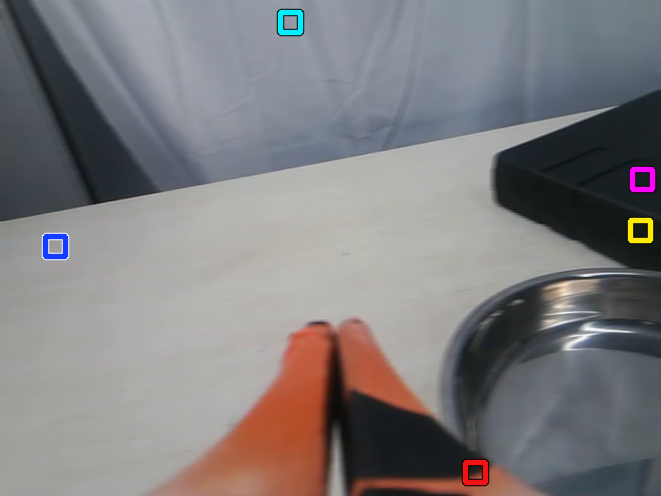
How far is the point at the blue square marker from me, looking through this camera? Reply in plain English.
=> Depth: 24.1 in.
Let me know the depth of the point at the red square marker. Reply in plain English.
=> 2.4 in from the camera.
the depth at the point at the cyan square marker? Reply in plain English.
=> Maybe 28.5 in.
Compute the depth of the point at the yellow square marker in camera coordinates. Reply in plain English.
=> Somewhere near 16.2 in.
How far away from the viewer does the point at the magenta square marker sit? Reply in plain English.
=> The point at the magenta square marker sits about 17.8 in away.
